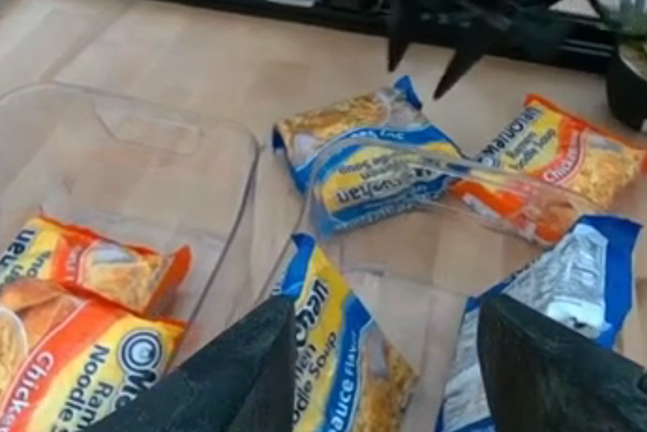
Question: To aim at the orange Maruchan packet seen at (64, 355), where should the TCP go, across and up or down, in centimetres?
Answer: left: 14 / down: 11

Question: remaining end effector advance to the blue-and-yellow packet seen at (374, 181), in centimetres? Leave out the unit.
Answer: 29

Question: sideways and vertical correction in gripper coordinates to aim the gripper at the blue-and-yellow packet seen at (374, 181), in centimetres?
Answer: right: 1 / down: 6

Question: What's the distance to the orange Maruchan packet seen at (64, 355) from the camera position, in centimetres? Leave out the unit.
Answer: 30

